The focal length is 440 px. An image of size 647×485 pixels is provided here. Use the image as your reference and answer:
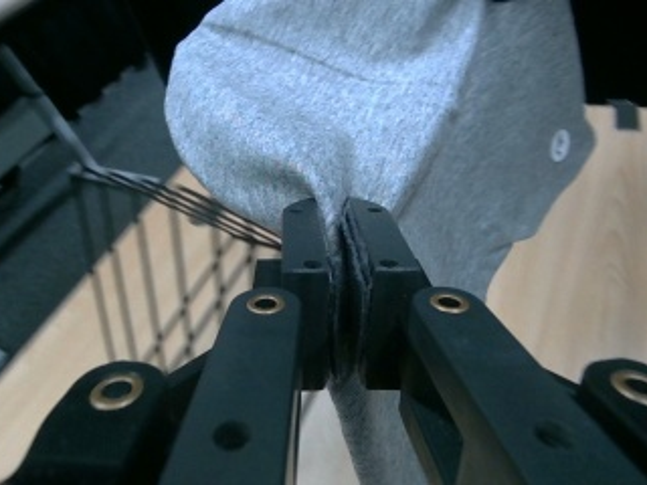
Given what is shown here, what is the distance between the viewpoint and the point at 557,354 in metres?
0.331

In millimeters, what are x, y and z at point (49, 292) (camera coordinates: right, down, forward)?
(-906, 164, 1398)

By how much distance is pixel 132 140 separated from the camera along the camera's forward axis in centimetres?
186.8

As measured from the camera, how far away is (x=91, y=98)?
2092mm

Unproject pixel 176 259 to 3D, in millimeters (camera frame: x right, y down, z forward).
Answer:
(-162, 19, 476)

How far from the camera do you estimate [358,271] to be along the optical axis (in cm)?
9.3

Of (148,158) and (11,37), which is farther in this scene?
(148,158)

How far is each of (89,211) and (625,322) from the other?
1733mm

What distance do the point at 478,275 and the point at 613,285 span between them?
23.4 centimetres

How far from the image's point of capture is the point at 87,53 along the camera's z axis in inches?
79.27

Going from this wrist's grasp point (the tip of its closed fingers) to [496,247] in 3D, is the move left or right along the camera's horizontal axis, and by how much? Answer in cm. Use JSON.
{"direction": "right", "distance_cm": 7.3}

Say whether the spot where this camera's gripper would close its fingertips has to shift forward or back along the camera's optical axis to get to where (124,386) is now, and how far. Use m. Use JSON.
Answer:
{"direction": "back", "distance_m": 0.053}

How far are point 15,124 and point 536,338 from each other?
172.8 cm

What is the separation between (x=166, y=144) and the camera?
70.87 inches

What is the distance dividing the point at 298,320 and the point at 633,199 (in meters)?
0.452

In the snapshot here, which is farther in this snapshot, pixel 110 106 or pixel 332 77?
pixel 110 106

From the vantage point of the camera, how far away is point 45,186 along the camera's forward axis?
5.969ft

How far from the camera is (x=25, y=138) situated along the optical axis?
4.914ft

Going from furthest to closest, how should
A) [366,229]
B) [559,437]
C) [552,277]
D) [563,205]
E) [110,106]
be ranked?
1. [110,106]
2. [563,205]
3. [552,277]
4. [366,229]
5. [559,437]

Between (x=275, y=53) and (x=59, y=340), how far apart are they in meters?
0.399

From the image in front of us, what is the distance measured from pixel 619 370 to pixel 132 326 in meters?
0.438

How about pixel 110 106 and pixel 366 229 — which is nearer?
pixel 366 229

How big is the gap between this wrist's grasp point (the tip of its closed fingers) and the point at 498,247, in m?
0.116

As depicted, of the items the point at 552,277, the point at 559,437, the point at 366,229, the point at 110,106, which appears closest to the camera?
the point at 559,437

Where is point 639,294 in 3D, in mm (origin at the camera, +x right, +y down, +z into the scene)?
(247, 40, 353)

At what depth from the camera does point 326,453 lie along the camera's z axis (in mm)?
314

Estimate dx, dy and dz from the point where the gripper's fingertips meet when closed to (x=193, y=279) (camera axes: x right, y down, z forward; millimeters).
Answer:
(-141, 37, 340)
